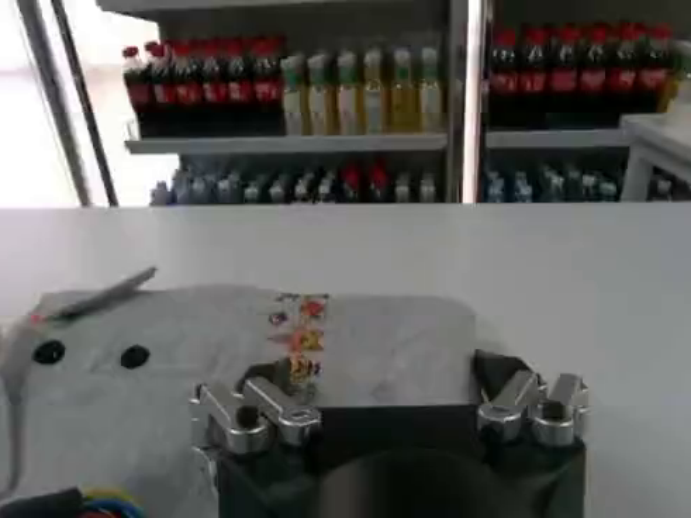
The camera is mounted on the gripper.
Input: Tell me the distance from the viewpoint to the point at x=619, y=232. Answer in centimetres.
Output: The z-distance from the camera to the point at x=619, y=232 is 42.3 centimetres.
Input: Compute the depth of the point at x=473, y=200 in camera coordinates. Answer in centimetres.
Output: The depth of the point at x=473, y=200 is 115.5 centimetres.
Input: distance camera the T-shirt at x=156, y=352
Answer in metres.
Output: Looking through the camera, the T-shirt at x=156, y=352 is about 0.274 metres away.
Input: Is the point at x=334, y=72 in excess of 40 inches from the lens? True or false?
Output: true
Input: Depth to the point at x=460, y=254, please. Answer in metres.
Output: In camera coordinates, the point at x=460, y=254 has a depth of 0.402 metres.
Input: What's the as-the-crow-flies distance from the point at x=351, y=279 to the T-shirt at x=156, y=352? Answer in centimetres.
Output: The Euclidean distance from the point at x=351, y=279 to the T-shirt at x=156, y=352 measures 15.5 centimetres.
